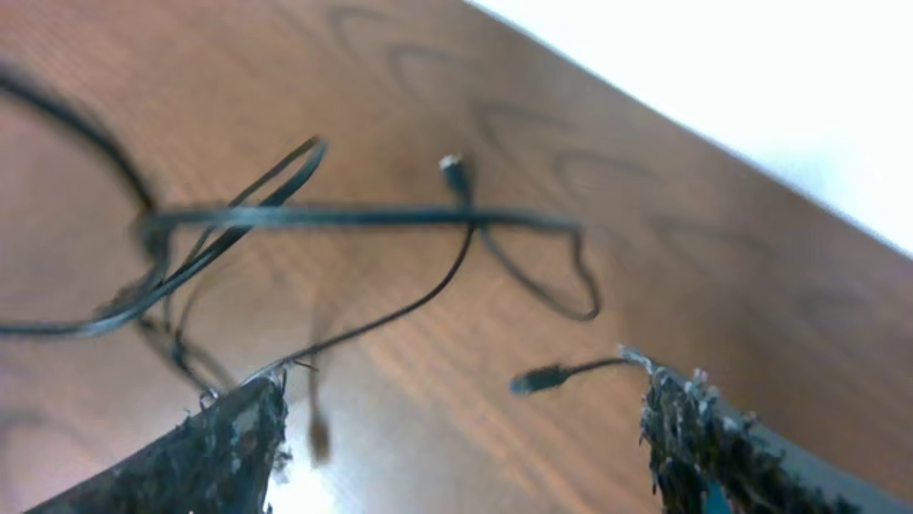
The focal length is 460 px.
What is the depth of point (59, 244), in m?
0.42
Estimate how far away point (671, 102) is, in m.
0.43
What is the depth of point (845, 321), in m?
0.38
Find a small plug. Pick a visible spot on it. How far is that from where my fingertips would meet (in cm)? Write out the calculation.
Where the fingertips would meet: pixel (450, 424), depth ~ 9.5 cm
Small plug: pixel (547, 377), depth ~ 36.9 cm
Ahead = object depth - fingertip depth = 36.9 - 9.5 = 27.4 cm
Right of the fingertips ~ 7.6 cm
Down from the fingertips ~ 6.3 cm
Total distance = sqrt(ahead**2 + right**2 + down**2) = sqrt(27.4**2 + 7.6**2 + 6.3**2) = 29.1 cm
